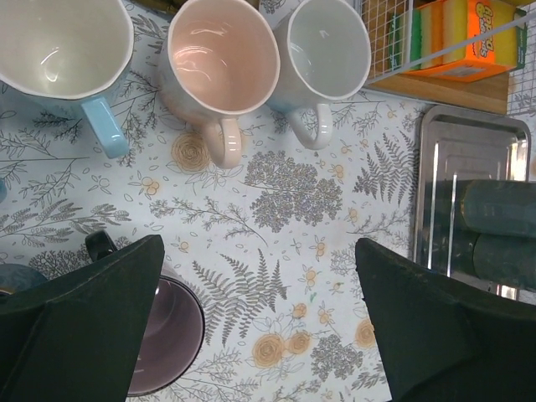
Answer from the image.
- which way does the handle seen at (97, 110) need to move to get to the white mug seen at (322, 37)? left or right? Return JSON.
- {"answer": "right"}
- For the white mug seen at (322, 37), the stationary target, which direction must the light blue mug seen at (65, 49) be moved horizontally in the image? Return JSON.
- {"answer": "right"}
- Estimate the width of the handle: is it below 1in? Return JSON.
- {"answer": true}
